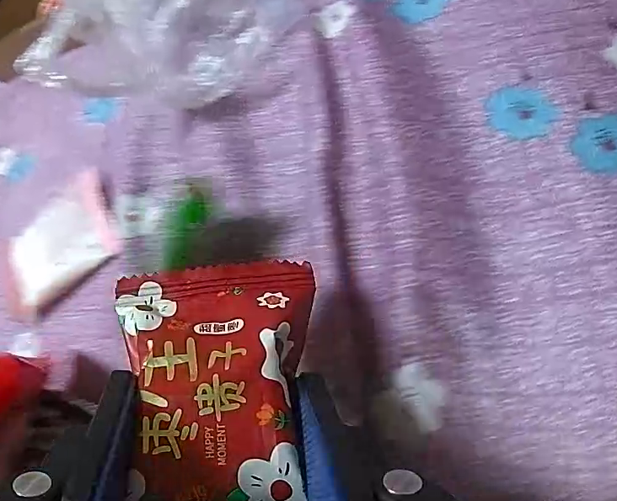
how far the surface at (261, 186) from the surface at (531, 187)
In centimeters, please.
approx. 9.3 centimeters
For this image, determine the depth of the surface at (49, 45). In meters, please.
approx. 0.181 meters
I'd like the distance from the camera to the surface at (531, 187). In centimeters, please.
approx. 13.8 centimeters
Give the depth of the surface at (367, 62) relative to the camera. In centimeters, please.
approx. 18.2 centimeters
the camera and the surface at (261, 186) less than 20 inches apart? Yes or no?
yes
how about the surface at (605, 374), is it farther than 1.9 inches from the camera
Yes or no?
yes
